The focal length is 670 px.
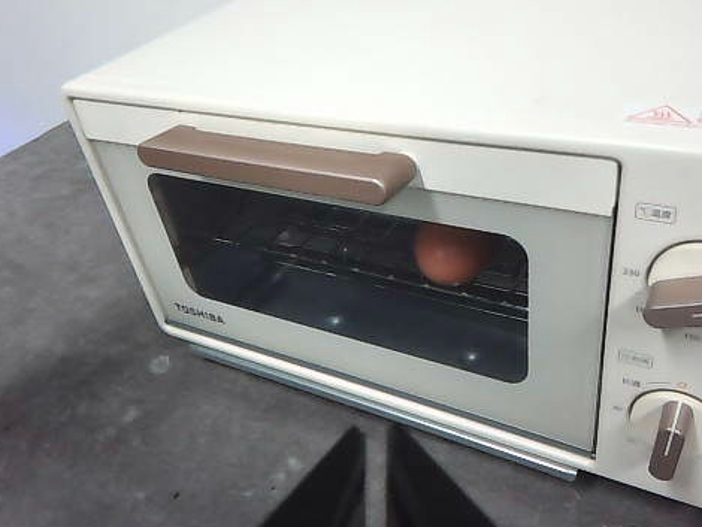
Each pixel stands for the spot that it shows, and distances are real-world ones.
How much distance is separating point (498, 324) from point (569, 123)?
0.167m

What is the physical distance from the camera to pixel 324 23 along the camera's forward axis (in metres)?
0.398

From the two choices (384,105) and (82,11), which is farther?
(82,11)

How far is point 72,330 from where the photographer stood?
0.534 meters

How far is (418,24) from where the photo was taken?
0.370 meters

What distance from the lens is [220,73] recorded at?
35.2cm

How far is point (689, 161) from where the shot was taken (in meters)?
0.222

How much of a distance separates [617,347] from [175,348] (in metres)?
0.327

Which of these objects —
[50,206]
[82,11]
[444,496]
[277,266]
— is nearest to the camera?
[444,496]

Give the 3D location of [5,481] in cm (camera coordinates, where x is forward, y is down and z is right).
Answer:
(41.6, 13.3, -21.1)

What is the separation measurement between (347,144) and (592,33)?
5.25 inches

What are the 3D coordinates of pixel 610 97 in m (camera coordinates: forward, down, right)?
(0.260, -0.064, 0.100)

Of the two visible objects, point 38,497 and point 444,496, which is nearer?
point 444,496

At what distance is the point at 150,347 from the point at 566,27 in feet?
1.164

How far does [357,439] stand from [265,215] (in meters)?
0.377

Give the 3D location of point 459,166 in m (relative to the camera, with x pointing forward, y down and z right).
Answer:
(0.269, -0.039, 0.043)

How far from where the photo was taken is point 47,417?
1.501 feet

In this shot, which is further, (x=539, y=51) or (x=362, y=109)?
(x=539, y=51)

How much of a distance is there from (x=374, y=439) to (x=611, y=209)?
0.704 ft

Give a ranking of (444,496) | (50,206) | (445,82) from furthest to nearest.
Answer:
(50,206), (445,82), (444,496)

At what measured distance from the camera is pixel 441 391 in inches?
14.14

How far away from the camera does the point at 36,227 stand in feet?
2.248

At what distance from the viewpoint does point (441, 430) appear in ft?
1.223
